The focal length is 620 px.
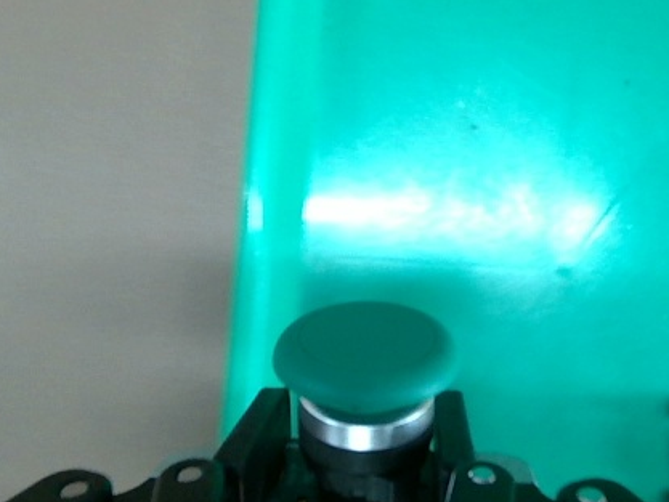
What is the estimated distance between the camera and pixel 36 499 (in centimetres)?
11.8

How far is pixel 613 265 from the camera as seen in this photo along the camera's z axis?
23.9 centimetres

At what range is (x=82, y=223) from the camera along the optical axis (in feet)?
0.88

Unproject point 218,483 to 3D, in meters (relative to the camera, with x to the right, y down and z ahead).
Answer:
(-0.021, 0.042, 0.120)

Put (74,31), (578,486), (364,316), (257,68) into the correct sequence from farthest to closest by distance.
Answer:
(74,31) > (257,68) > (364,316) > (578,486)

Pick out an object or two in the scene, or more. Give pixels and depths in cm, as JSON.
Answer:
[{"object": "green-capped button", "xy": [364, 376], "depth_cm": 12.6}]

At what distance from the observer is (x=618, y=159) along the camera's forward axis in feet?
0.78

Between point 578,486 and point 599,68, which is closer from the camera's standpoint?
point 578,486

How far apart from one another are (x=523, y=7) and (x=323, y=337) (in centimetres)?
17.6

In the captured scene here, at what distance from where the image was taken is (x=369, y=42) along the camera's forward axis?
25.0cm

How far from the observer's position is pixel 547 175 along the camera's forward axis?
0.24 m

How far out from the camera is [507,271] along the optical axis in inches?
9.64

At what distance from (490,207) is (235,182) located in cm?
10.5

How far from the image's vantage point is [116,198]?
0.27 m

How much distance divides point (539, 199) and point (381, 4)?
0.10 m

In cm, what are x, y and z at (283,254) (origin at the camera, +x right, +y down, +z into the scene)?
(-1.9, 0.1, 24.5)

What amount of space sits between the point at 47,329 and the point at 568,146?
0.23m

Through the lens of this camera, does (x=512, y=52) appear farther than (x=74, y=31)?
No
